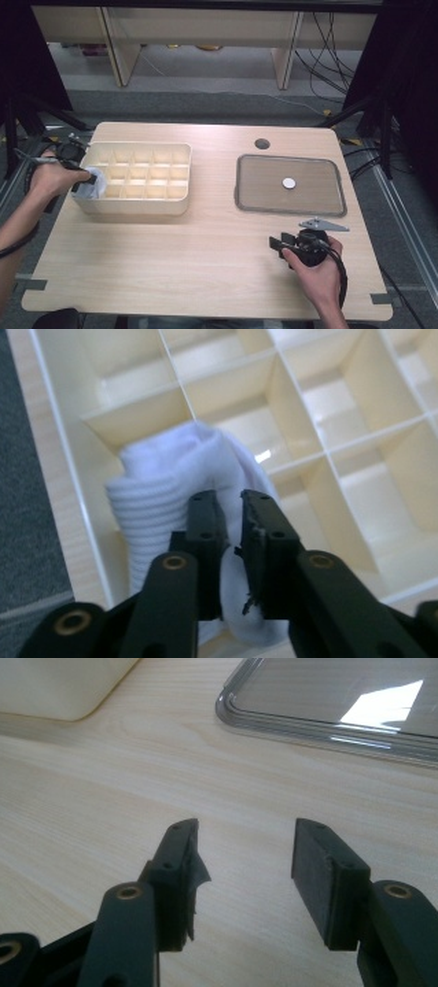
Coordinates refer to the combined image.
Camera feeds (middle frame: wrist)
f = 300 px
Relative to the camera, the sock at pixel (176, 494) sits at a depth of 0.098 m.
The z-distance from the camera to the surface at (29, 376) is 0.213 m.
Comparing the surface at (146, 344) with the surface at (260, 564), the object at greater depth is the surface at (146, 344).
